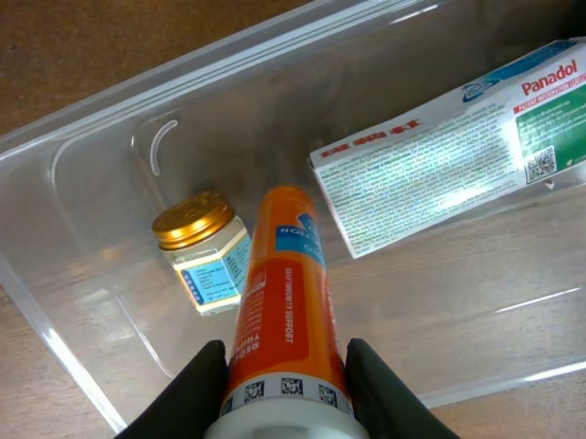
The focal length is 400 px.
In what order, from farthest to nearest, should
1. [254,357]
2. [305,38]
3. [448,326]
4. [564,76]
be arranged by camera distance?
[448,326], [305,38], [564,76], [254,357]

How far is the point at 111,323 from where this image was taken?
0.248 meters

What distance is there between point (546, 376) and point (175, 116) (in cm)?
28.4

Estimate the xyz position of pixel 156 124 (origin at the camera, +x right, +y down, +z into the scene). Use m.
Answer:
(-0.069, -0.048, 0.201)

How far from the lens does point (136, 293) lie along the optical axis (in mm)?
239

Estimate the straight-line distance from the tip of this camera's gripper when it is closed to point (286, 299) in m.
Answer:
0.015

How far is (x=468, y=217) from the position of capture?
0.718ft

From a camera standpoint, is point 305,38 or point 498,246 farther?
point 498,246

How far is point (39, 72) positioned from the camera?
0.628 ft

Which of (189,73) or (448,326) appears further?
(448,326)

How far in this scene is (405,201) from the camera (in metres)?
0.177

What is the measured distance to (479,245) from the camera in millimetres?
226

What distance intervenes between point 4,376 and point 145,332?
0.109 meters

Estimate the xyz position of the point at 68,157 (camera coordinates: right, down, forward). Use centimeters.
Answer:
(-11.8, -3.3, 20.8)

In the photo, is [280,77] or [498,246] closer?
[280,77]

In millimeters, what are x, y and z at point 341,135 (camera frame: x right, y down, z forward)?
(25, -43, 202)

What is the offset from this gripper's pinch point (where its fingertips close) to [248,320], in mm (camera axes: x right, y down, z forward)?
(-10, -9, 3)

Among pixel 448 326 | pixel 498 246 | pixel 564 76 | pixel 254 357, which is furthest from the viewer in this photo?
pixel 448 326

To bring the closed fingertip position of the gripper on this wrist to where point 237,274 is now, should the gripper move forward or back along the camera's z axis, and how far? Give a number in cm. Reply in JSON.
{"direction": "forward", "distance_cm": 9.1}

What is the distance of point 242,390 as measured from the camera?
7.6 centimetres

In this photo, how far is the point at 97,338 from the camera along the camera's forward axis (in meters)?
0.252

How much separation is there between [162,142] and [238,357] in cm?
14.7

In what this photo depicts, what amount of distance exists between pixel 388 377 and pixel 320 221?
14.9 centimetres

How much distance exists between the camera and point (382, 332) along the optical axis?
0.249 metres

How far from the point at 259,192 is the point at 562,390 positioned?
0.246 metres

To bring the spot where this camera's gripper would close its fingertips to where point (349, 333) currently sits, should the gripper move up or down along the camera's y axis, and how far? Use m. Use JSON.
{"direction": "down", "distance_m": 0.038}

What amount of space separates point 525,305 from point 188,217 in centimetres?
20.6
